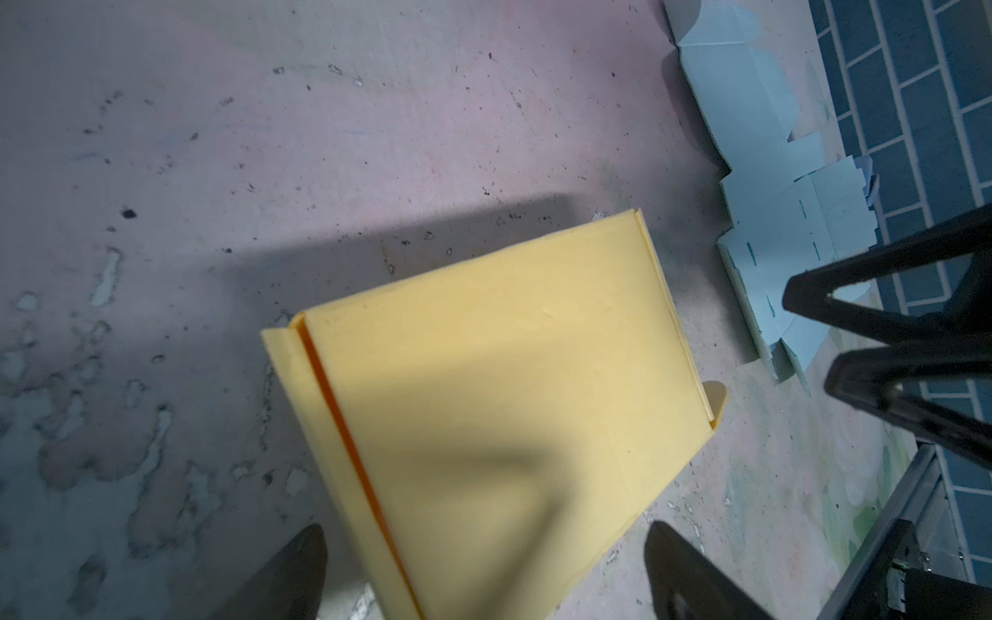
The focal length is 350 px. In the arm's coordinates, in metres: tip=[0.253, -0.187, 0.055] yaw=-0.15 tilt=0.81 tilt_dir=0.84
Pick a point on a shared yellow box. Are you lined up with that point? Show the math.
Shared yellow box: pixel (499, 407)
Where the gripper would land if it went straight down: (476, 538)
Offset right in the image ~ 0.008 m
Offset up in the image ~ 0.033 m
Image right, in the arm's axes = (cos(yaw), sin(yaw)) = (cos(-0.15), sin(-0.15)) = (0.989, -0.149)
Image up, in the arm's axes = (-sin(yaw), cos(yaw)) = (0.149, 0.989)
Move = offset right * image right + offset up * image up = 0.008 * (0.989, -0.149) + 0.033 * (0.149, 0.989) = (0.013, 0.031) m
New position = tip + move = (0.253, -0.187) + (0.013, 0.031) = (0.266, -0.156) m
Length of the move = sqrt(0.013**2 + 0.031**2) = 0.034 m
Lined up (within 0.02 m)? 0.034 >= 0.02, so no
